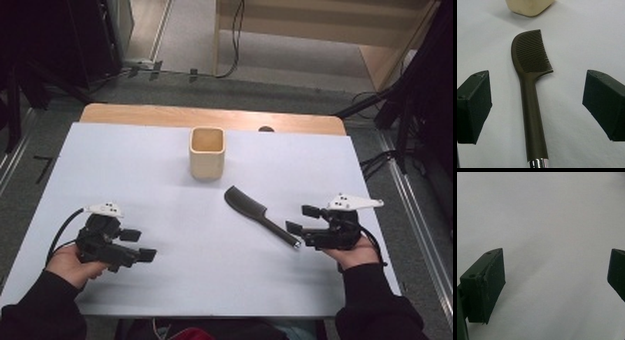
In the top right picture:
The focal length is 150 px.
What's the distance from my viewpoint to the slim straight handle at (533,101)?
Approximately 169 millimeters.

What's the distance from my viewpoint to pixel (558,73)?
Approximately 206 millimeters.

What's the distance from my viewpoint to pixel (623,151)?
Approximately 142 millimeters.

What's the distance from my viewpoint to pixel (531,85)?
Approximately 185 millimeters.

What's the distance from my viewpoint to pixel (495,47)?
Approximately 257 millimeters.

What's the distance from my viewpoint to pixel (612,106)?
Approximately 81 millimeters.

